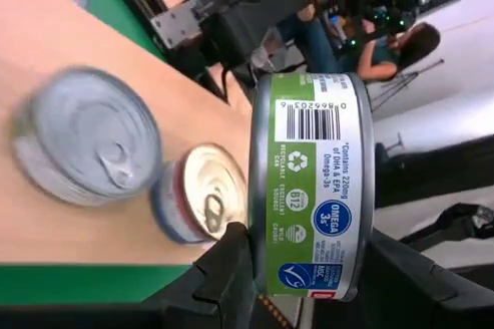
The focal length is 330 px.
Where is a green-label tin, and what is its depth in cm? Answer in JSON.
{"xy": [314, 181], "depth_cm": 8.6}
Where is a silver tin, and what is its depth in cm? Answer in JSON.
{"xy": [88, 135], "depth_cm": 19.5}
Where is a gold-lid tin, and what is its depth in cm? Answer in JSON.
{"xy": [202, 191], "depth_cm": 26.6}
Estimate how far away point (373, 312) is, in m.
0.083
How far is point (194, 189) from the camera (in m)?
0.258
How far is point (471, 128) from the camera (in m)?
3.397
